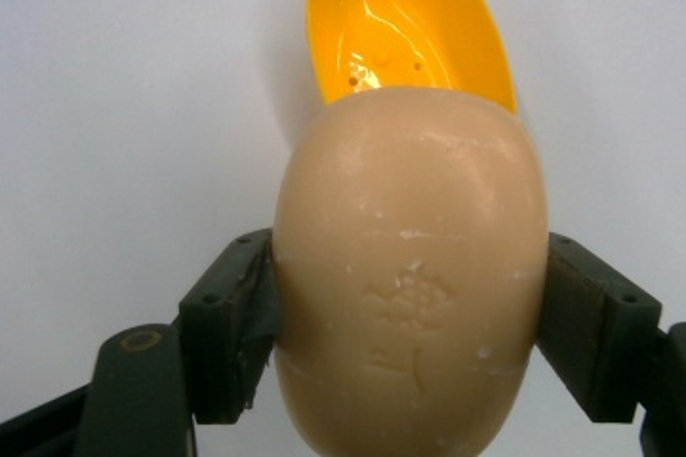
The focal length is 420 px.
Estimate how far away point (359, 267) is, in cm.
7.7
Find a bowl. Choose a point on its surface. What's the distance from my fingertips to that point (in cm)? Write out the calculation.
Where the fingertips would meet: pixel (394, 252), depth ~ 11.2 cm
Bowl: pixel (406, 48), depth ~ 18.2 cm
Ahead = object depth - fingertip depth = 18.2 - 11.2 = 7.0 cm
Right of the fingertips ~ 1.1 cm
Down from the fingertips ~ -8.6 cm
Distance = sqrt(ahead**2 + right**2 + down**2) = sqrt(7.0**2 + 1.1**2 + (-8.6)**2) = 11.1 cm
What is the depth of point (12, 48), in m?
0.190
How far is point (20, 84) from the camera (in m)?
0.189
